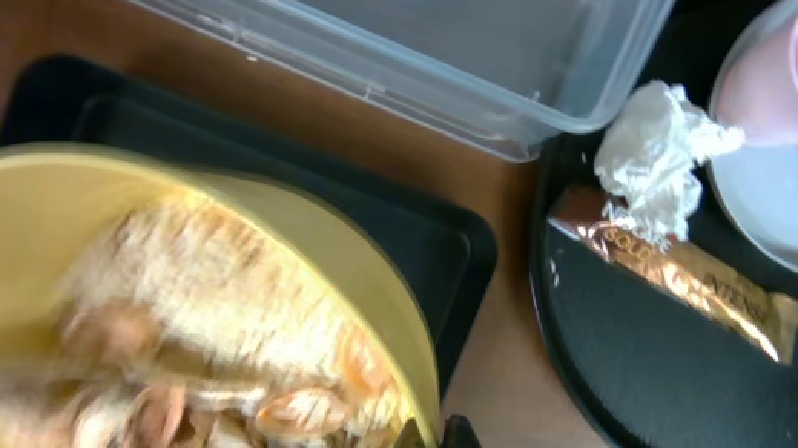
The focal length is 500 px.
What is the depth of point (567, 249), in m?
0.32
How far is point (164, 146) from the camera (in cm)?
29.5
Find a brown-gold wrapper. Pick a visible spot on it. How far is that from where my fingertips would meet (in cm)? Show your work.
Where the fingertips would meet: at (438, 443), depth ~ 9.5 cm
Brown-gold wrapper: at (682, 272), depth ~ 30.4 cm
Ahead = object depth - fingertip depth = 30.4 - 9.5 = 20.9 cm
Right of the fingertips ~ 14.7 cm
Down from the fingertips ~ -3.0 cm
Distance = sqrt(ahead**2 + right**2 + down**2) = sqrt(20.9**2 + 14.7**2 + (-3.0)**2) = 25.7 cm
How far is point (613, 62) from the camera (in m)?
0.23
